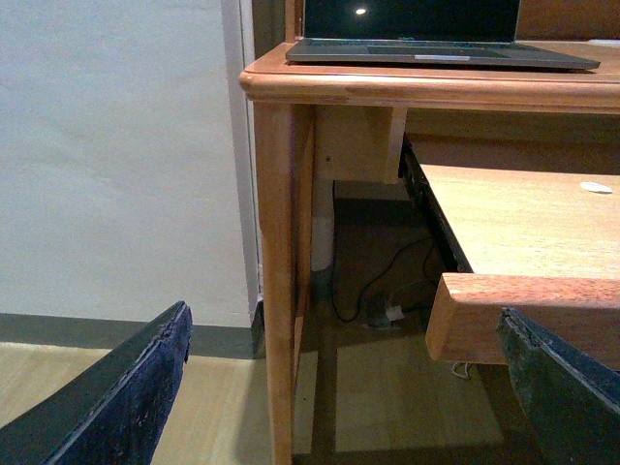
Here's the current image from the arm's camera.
**Question:** Does the desk leg sit on the left-hand side of the gripper in this picture? Reply YES or NO.
**Answer:** YES.

**Question:** Would a 5.4 inches advance of the TCP along its approach vector fall short of the desk leg? Reply YES or NO.
**Answer:** YES.

